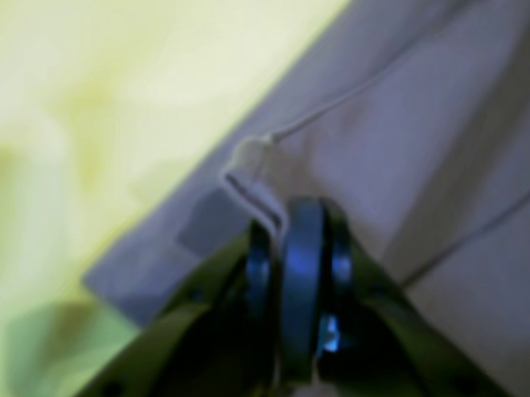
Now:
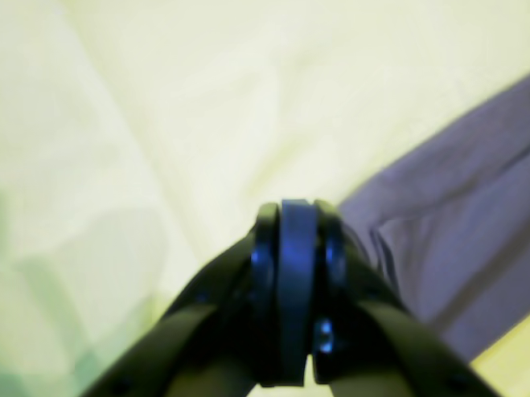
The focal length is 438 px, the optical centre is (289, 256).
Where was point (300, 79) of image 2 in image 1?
[99, 124]
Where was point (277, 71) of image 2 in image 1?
[48, 124]
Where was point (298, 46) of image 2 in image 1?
[78, 63]
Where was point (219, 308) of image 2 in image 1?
on the gripper
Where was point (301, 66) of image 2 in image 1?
[94, 100]
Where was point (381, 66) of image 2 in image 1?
[247, 51]
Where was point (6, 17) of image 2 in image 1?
out of view
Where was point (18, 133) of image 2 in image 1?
out of view
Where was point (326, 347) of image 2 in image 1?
on the gripper
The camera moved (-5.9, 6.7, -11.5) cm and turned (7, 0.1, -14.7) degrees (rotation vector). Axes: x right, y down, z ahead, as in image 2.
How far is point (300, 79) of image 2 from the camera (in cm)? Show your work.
Match in image 1: (99, 124)
Lens distortion: small
Corrected for the turn = (99, 124) rotated by (-7, -0.1, 14.7) degrees = (136, 138)
Disparity in x = 136 - 300 = -164 px
Pixels from centre = 136 - 289 = -153 px
Depth = (focal length * move right - pixels from centre * move ahead) / disparity = (438 * (-5.9) - (-153) * (-11.5)) / (-164) = (-2584.2 - 1759.5) / (-164) = -4343.7 / (-164) = 26.5 cm
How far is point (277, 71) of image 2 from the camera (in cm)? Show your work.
Match in image 1: (48, 124)
Lens distortion: small
Corrected for the turn = (48, 124) rotated by (-7, -0.1, 14.7) degrees = (89, 126)
Disparity in x = 89 - 277 = -188 px
Pixels from centre = 89 - 289 = -200 px
Depth = (focal length * move right - pixels from centre * move ahead) / disparity = (438 * (-5.9) - (-200) * (-11.5)) / (-188) = (-2584.2 - 2300) / (-188) = -4884.2 / (-188) = 26.0 cm
